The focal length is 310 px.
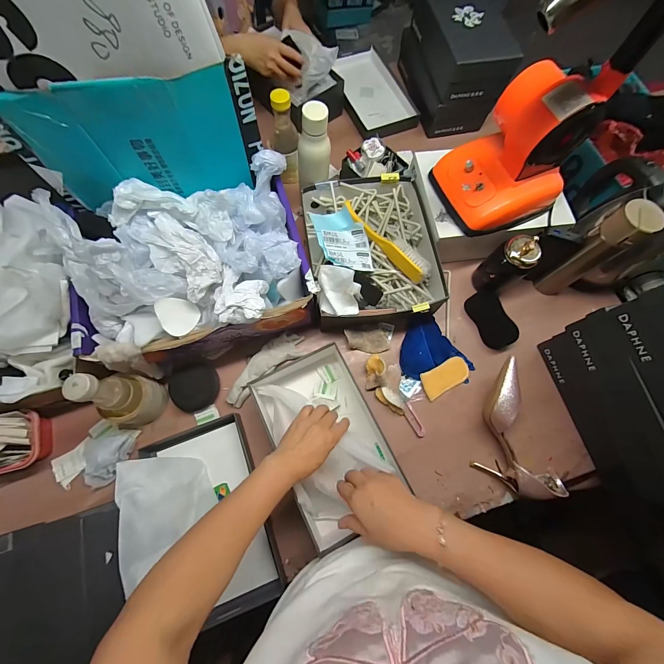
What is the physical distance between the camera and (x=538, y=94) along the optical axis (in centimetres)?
48.5

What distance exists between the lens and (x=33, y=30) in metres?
0.356

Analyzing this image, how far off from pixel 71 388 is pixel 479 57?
1.047 meters

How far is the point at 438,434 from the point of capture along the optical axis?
605mm

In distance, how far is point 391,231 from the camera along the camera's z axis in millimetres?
684

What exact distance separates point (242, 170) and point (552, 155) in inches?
21.84

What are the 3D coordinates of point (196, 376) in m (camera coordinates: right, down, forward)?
(-0.269, 0.088, 0.613)

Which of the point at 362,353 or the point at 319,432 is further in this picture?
the point at 362,353

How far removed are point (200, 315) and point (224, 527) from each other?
1.138 ft

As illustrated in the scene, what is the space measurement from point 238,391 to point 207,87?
0.493m

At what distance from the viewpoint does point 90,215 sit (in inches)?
22.82

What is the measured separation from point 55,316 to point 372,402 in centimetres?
58.4

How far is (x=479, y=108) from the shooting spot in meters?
0.790

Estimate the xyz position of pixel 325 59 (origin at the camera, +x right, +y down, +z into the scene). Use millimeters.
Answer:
(-15, -646, 735)

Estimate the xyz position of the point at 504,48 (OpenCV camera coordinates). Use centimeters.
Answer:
(39.7, -65.3, 71.3)

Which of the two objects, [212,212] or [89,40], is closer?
[89,40]

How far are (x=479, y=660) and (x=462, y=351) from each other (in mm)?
519

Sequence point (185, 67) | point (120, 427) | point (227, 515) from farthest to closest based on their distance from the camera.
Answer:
point (120, 427) → point (185, 67) → point (227, 515)

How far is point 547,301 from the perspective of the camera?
2.321 ft

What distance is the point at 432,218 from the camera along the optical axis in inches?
25.05

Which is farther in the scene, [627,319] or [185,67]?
[627,319]

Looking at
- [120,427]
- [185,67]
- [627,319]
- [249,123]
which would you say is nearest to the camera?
[185,67]

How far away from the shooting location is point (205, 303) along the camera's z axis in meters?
0.562
